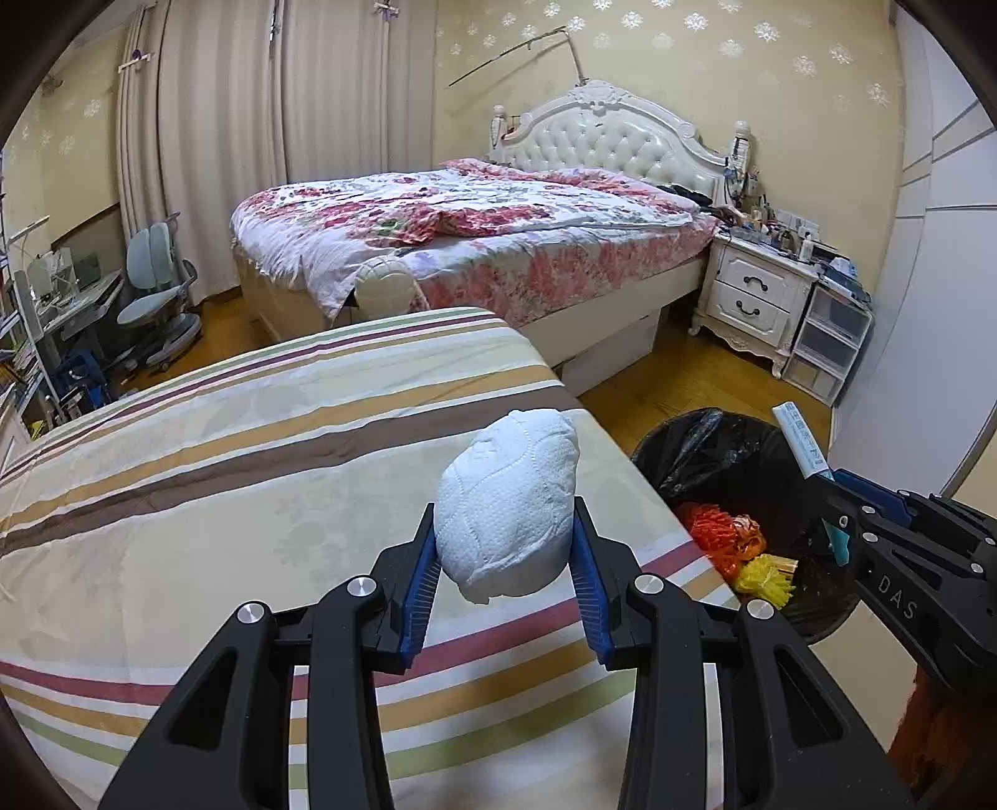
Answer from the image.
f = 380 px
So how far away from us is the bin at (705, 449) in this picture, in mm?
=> 372
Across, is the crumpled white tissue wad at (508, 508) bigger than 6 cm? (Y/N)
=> N.
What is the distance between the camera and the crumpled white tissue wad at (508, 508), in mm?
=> 99
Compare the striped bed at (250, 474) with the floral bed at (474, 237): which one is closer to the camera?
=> striped bed
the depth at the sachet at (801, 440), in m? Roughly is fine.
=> 0.16
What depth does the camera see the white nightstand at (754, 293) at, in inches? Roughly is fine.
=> 56
